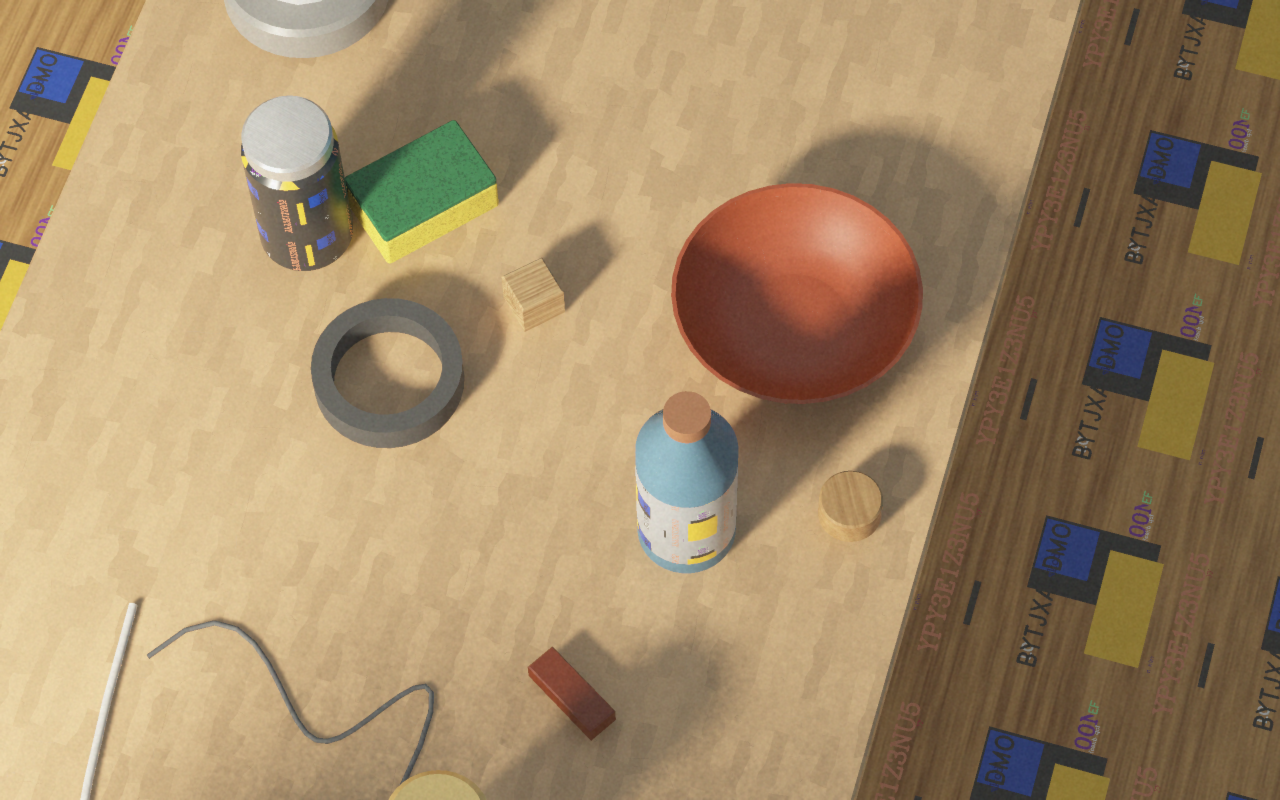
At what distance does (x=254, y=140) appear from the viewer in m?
2.193

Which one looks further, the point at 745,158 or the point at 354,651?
the point at 745,158

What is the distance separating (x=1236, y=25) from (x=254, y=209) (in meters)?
1.209

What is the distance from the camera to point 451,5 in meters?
2.404

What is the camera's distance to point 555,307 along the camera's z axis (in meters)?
2.272

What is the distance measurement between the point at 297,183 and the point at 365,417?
0.164 m

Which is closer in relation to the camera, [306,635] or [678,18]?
[306,635]

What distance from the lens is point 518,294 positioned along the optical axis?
2.258m

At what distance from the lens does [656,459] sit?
208.4 cm

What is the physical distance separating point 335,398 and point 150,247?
192 mm

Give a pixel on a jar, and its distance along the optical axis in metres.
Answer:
(296, 183), 2.198 metres

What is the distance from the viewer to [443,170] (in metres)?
2.297

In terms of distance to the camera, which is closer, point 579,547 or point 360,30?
point 579,547

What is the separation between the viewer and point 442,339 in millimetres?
2251

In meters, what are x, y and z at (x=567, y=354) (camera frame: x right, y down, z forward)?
(-0.050, -0.031, 2.272)

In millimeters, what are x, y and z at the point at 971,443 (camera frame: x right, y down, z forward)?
(293, 38, 2915)

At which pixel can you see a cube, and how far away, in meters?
(533, 294), 2.258 meters

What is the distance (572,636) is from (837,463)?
21.8 centimetres

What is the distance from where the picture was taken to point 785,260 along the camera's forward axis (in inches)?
90.44
